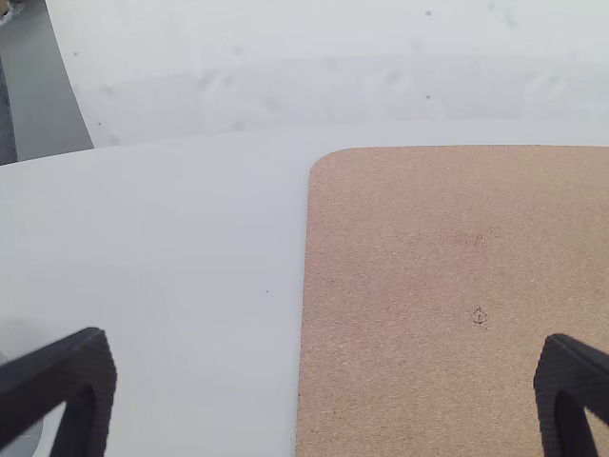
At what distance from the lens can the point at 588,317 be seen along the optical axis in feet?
1.095

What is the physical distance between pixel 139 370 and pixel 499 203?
0.313 m

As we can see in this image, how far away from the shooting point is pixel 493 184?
0.435 m

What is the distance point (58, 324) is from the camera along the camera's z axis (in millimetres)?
371

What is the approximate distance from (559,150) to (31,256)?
0.522 meters

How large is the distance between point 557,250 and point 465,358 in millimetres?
126

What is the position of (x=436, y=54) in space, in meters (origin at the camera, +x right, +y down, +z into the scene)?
(0.162, -0.273, 0.729)

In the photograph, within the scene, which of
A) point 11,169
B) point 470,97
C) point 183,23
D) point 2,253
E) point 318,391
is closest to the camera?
point 318,391

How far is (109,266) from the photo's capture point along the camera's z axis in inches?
16.17

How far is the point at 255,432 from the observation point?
1.002 ft

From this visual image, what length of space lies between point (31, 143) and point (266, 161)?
652 millimetres

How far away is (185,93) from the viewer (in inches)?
30.99

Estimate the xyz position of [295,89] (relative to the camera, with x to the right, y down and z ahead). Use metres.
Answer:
(-0.051, -0.228, 0.785)

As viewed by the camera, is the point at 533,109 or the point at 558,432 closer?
the point at 558,432

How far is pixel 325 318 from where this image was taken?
0.357 m

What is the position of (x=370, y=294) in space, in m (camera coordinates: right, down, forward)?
(0.030, 0.040, 0.368)

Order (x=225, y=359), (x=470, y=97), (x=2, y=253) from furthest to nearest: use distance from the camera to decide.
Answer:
(x=470, y=97), (x=2, y=253), (x=225, y=359)

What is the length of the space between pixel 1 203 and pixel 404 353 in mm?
469

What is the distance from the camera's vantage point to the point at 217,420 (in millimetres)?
312

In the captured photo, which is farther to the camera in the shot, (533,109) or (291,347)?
(533,109)

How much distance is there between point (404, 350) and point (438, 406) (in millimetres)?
46

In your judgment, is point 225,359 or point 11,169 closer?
point 225,359

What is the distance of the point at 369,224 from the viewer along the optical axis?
0.414m
